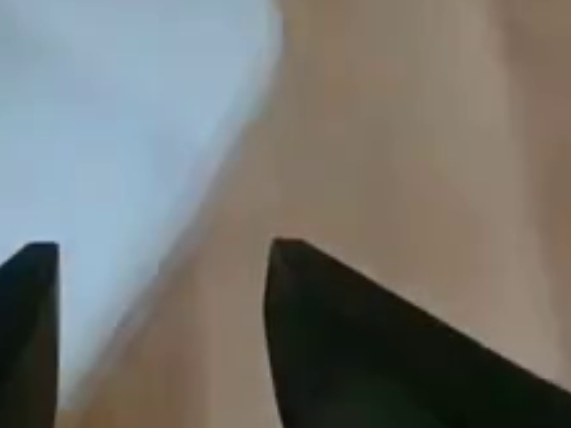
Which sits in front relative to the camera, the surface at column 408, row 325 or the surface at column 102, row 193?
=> the surface at column 408, row 325
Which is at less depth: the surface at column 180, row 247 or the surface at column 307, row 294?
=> the surface at column 307, row 294
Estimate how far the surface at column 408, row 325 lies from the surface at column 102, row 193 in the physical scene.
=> 6.7 inches
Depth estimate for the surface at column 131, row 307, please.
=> 9.2 inches
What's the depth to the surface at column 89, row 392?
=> 8.9 inches
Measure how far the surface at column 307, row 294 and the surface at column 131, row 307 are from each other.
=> 5.9 inches
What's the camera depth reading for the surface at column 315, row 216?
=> 9.8 inches
